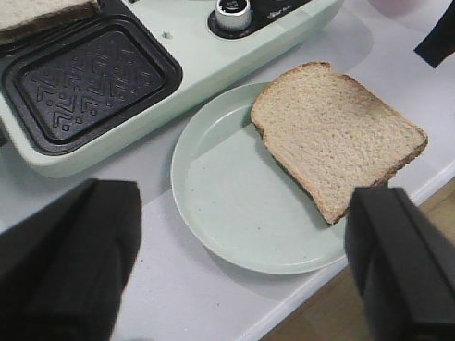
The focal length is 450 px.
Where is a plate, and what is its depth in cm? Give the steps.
Pixel: (240, 203)
Endpoints: (201, 109), (293, 273)
Span in pixels = sqrt((293 - 201)^2 + (273 - 109)^2) = 188 px
Actual span ≈ 16.7 cm
Distance from the camera = focal length * actual span / span in pixels = 450 * 16.7 / 188 = 40.0 cm
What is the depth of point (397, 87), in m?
0.46
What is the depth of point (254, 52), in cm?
42.2
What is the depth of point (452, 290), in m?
0.07
